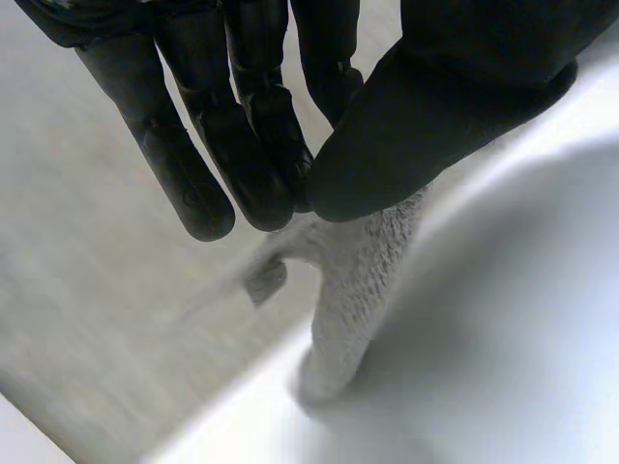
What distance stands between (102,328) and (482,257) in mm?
545

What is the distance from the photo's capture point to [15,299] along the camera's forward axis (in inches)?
20.78

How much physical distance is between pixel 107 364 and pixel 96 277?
132 millimetres

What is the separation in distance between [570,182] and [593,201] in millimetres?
76

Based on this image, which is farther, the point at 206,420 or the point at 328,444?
the point at 206,420

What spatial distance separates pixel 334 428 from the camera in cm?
39.3

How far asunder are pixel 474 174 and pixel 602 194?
29.8cm

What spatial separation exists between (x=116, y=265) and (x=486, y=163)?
678 mm

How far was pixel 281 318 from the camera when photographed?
24.98 inches

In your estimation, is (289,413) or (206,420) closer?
(289,413)

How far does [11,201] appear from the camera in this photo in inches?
20.53

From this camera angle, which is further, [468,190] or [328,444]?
[468,190]

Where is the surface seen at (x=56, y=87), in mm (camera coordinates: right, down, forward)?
(-358, -209, 530)

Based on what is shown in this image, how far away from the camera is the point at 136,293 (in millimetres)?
571

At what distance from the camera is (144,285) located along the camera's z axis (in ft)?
1.884

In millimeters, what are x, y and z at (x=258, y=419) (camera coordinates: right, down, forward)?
(-68, 243, 498)

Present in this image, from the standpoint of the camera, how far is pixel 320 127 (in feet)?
2.106

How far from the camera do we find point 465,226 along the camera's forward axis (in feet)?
1.920

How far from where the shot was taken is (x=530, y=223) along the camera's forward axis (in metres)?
0.479

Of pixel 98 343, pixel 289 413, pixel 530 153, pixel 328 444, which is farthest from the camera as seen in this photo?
pixel 530 153

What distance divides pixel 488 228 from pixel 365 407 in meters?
0.306

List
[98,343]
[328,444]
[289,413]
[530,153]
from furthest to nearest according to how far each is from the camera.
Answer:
[530,153]
[98,343]
[289,413]
[328,444]

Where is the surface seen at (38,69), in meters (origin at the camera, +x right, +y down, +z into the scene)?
(-0.379, -0.231, 0.523)
